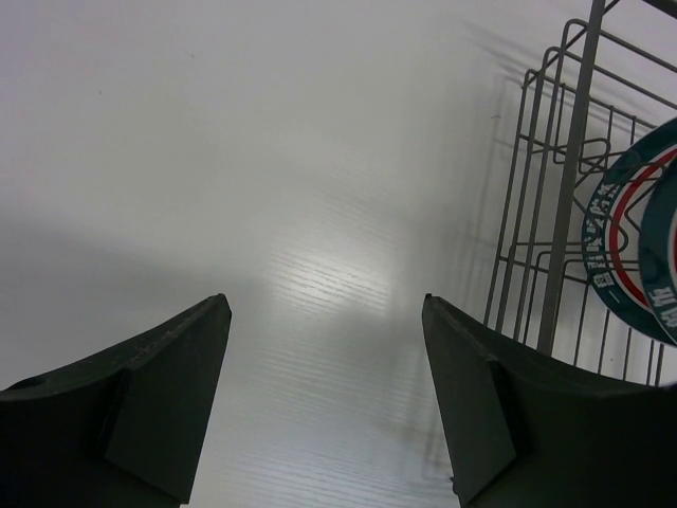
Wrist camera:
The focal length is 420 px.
point (211, 303)/point (263, 279) closer to camera:
Point (211, 303).
point (130, 213) or point (97, 453) farther away:
Point (130, 213).
point-to-point distance point (492, 43)–point (130, 213):
34.1 centimeters.
closer to camera (point (303, 351) vs point (492, 43)):
Point (303, 351).
camera range to point (529, 425):
6.8 centimeters.
